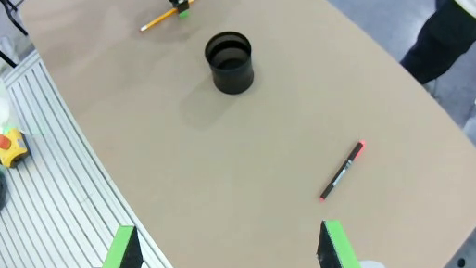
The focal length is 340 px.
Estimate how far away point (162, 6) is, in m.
0.747
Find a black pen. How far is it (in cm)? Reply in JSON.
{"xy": [358, 148], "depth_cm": 58.3}
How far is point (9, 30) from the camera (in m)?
2.047
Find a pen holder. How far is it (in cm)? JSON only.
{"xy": [227, 48], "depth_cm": 61.8}
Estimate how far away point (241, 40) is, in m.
0.589
